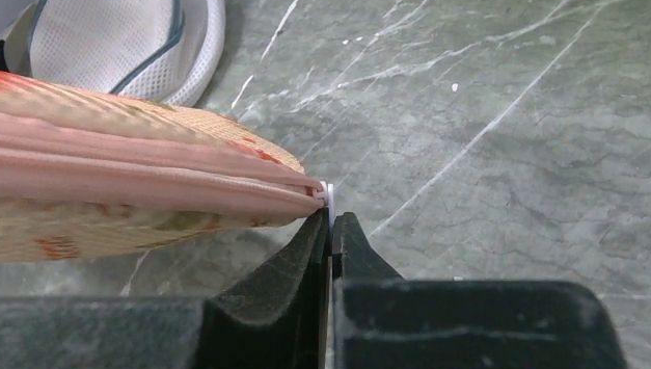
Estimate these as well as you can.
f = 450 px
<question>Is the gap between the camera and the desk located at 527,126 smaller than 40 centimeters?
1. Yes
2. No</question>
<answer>1.</answer>
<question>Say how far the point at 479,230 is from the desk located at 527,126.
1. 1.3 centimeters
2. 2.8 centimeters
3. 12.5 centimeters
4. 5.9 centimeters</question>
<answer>4.</answer>
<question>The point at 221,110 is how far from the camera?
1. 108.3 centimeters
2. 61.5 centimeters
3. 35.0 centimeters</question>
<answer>3.</answer>
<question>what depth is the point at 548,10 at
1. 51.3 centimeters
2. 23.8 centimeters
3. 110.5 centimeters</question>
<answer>2.</answer>
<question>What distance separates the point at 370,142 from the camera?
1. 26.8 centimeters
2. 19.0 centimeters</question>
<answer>1.</answer>
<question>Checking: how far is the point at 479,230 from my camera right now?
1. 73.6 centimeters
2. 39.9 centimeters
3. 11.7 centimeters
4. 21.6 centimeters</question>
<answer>4.</answer>
